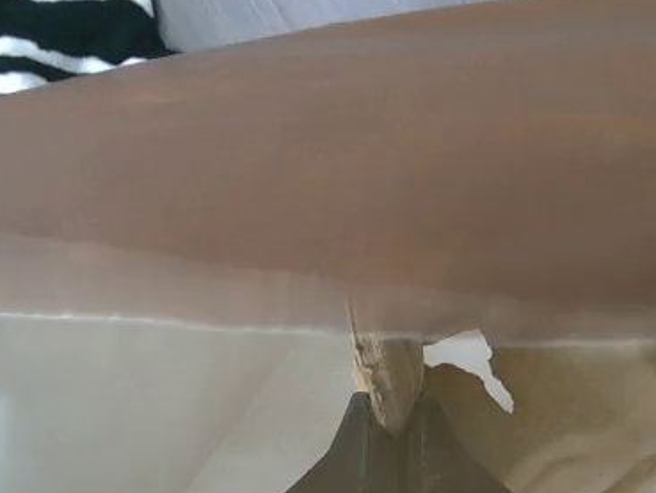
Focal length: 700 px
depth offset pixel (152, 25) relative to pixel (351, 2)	0.127 m
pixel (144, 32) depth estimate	0.536 m
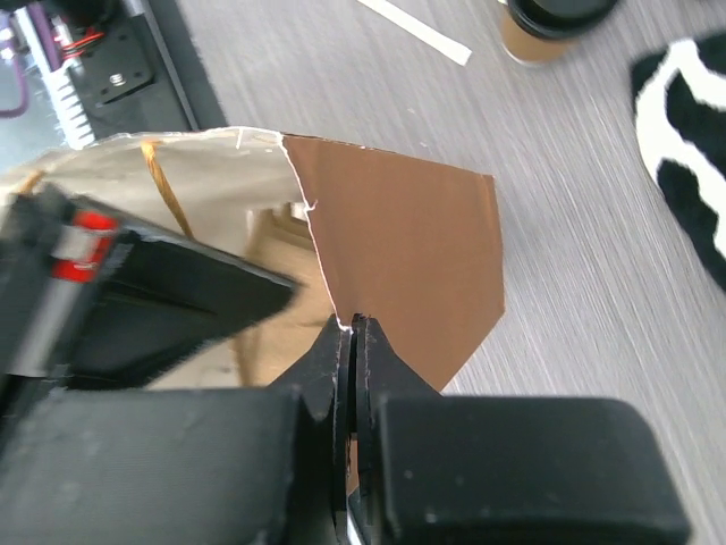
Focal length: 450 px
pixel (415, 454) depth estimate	0.032 m
